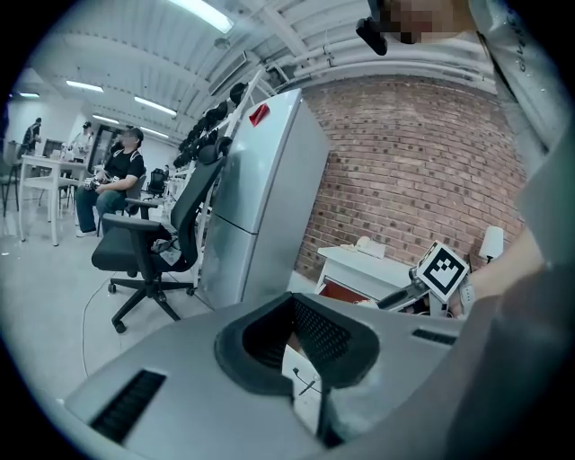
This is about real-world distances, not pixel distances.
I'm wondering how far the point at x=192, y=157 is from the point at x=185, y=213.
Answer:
Roughly 130.0cm in a straight line.
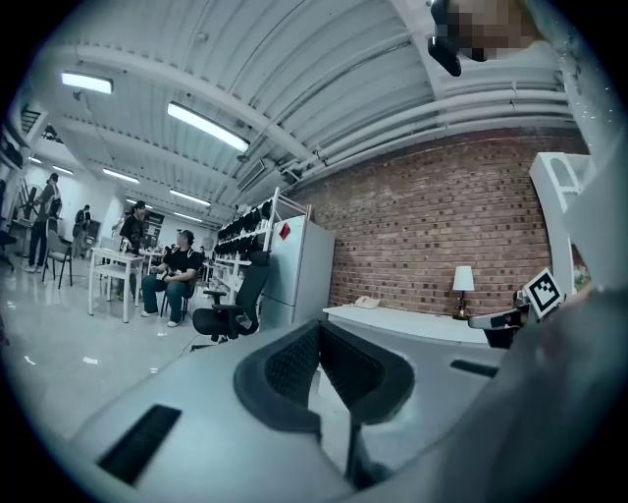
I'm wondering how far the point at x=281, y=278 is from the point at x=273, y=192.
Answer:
Roughly 220.5cm in a straight line.
